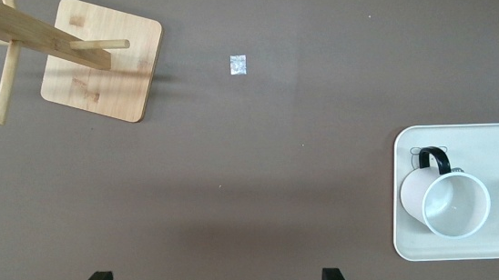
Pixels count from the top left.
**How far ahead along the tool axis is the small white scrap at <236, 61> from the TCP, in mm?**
399mm forward.

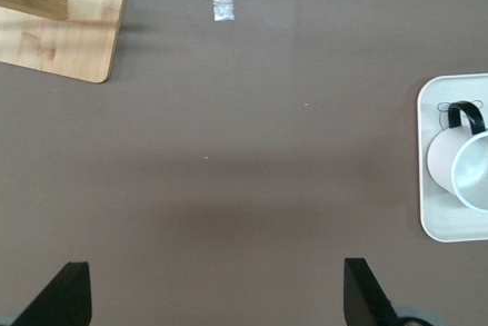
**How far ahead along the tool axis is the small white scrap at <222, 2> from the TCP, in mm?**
399mm forward.

